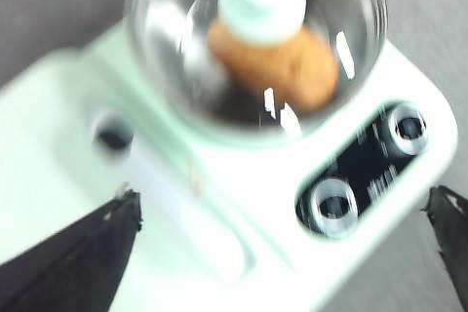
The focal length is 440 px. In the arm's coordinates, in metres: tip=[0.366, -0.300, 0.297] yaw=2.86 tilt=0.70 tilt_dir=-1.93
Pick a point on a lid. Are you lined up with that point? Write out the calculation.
Lid: pixel (255, 7)
Where the gripper would land if lowered vertically: (270, 234)
Error right in the image ≈ -0.011 m
Error up in the image ≈ 0.109 m
Image right, in the arm's axes = (cos(yaw), sin(yaw)) = (cos(2.86), sin(2.86)) = (-0.961, 0.278)
Image up, in the arm's axes = (-sin(yaw), cos(yaw)) = (-0.278, -0.961)
Move = error right × image right + error up × image up = -0.011 × (-0.961, 0.278) + 0.109 × (-0.278, -0.961) = (-0.020, -0.108) m
Target = tip + move = (0.366, -0.300) + (-0.020, -0.108) = (0.346, -0.408) m
Length of the move = √((-0.020)² + (-0.108)²) = 0.110 m
Lined up (within 0.02 m)? 0.110 ≥ 0.02, so no
